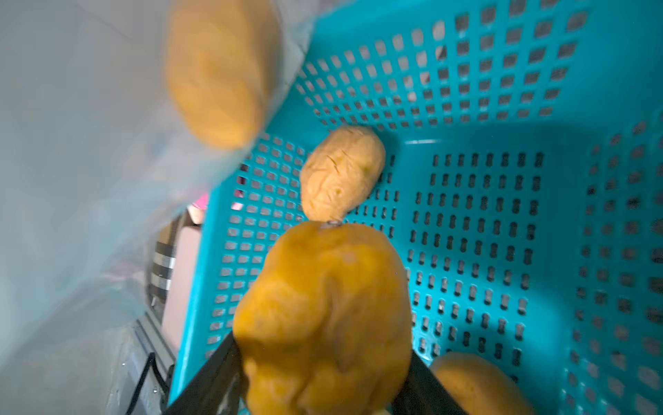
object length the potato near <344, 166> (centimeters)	8.5
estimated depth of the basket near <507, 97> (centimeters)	13.7
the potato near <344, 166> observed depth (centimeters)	18.1
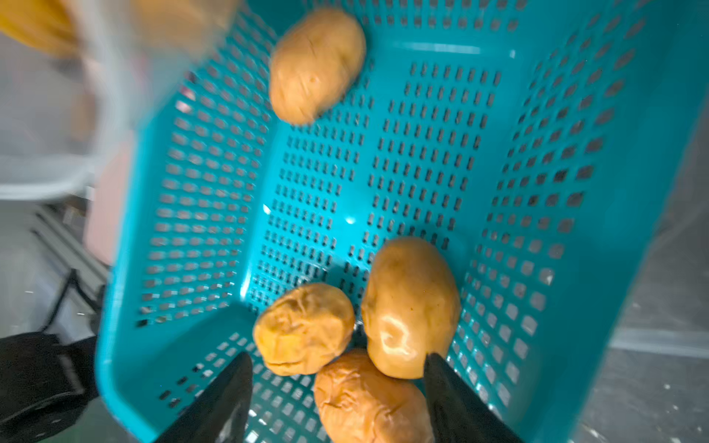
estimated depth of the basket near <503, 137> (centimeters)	17.9
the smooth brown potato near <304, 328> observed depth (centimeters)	18.0
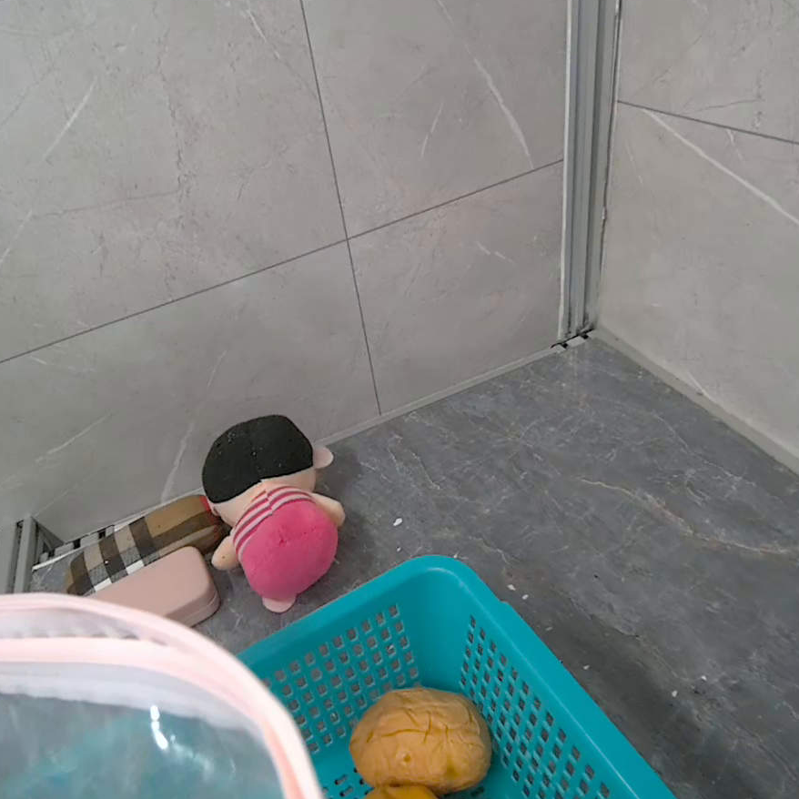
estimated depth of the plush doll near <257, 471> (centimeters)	57.4
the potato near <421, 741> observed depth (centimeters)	37.5
